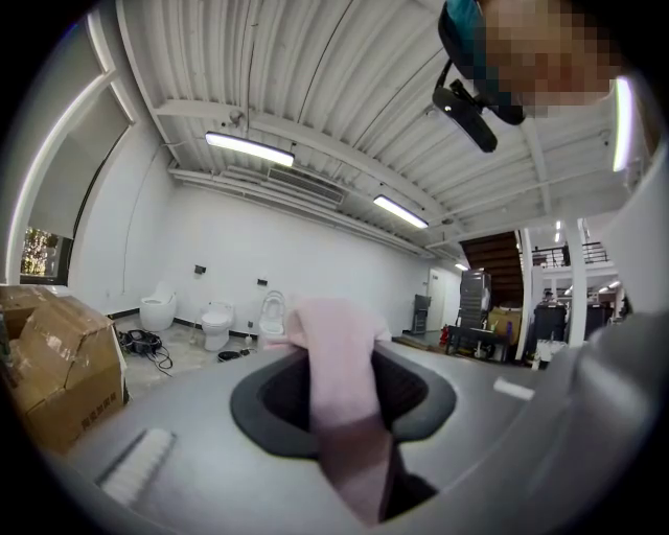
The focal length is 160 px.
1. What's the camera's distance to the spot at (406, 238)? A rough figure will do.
That's 399cm.
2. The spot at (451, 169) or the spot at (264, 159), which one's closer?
Pretty sure it's the spot at (451, 169).
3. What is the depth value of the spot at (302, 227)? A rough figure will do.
297cm or so.
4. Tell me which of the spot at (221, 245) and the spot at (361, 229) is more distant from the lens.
The spot at (361, 229) is deeper.
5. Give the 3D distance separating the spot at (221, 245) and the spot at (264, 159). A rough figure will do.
Around 159cm, point to point.
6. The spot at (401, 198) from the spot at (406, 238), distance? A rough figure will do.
Close to 174cm.
